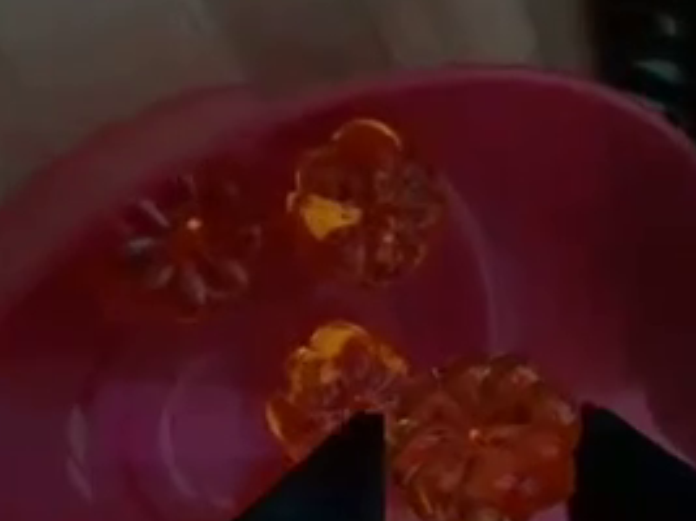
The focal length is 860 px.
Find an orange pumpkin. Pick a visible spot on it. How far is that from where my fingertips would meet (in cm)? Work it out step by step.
Where the fingertips would meet: pixel (469, 444), depth ≈ 10.9 cm
Orange pumpkin: pixel (480, 428), depth ≈ 9.7 cm
Forward = object depth - fingertip depth = 9.7 - 10.9 = -1.2 cm
Right of the fingertips ≈ 0.0 cm
Down from the fingertips ≈ -0.4 cm
Total distance = √(forward² + right² + down²) = √((-1.2)² + 0.0² + (-0.4)²) = 1.3 cm
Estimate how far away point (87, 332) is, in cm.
10.6
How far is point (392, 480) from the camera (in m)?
0.098
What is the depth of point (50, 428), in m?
0.110
